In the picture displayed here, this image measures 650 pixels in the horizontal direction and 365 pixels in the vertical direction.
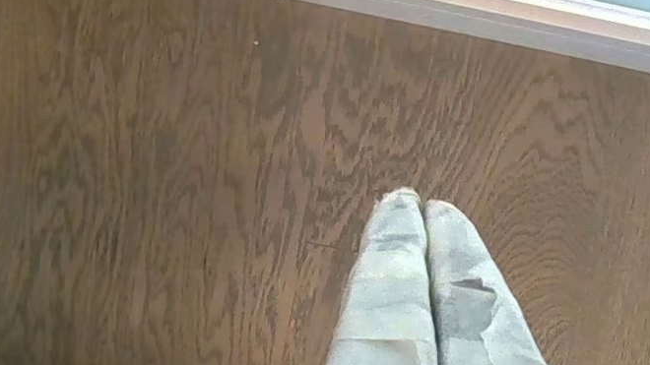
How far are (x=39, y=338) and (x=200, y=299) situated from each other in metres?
0.156

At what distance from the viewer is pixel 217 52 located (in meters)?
0.633

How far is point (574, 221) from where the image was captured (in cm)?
61.6

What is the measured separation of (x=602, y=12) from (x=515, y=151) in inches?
5.74

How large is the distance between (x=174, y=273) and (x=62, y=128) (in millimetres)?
175

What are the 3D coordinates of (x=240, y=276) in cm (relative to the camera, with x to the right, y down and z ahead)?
(-8.0, 9.1, 60.8)

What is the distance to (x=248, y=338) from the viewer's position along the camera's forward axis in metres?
0.601

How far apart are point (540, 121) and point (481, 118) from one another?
0.194 feet

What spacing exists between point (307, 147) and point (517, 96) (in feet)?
0.696

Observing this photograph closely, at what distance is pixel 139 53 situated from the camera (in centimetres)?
63.4

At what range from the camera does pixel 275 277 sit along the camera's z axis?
0.608 metres

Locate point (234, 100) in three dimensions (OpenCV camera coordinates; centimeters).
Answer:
(-8.6, -7.7, 62.8)

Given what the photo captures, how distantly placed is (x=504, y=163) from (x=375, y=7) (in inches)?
7.67

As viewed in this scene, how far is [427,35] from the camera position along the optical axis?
0.633 meters

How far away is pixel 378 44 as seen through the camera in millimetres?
633

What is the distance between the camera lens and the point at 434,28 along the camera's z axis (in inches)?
24.88

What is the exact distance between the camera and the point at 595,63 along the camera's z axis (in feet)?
2.066

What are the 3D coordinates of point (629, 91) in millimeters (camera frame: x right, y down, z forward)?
(304, -90, 628)
